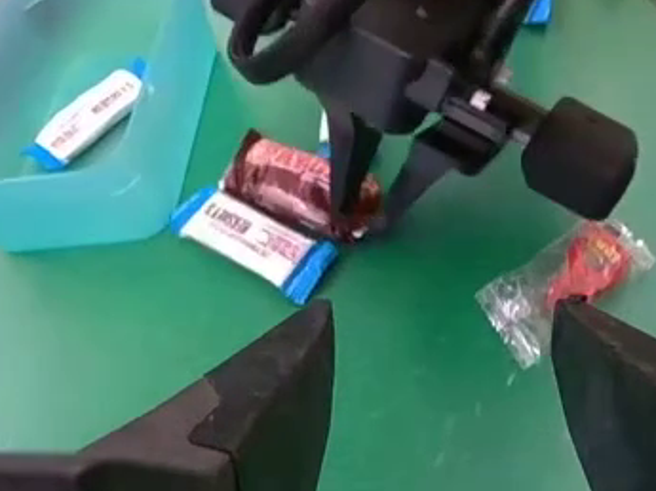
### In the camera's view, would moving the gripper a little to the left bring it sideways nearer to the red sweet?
No.

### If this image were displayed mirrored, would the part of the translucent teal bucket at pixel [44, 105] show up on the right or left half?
Right.

